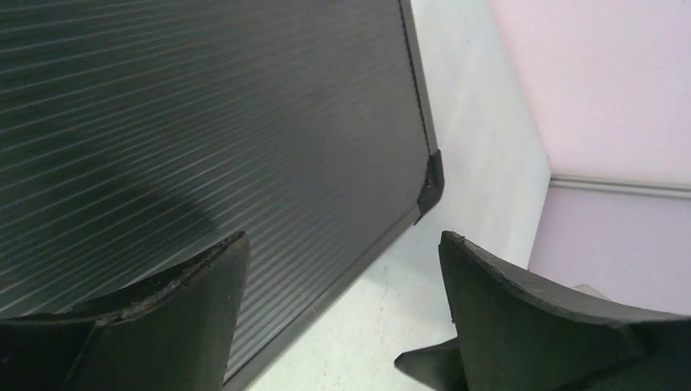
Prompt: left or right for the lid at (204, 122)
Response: left

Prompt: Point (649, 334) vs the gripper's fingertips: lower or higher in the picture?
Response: lower

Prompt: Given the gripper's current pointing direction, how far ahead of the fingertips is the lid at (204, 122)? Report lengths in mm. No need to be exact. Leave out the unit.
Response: 34

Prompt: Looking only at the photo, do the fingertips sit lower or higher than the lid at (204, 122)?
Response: lower

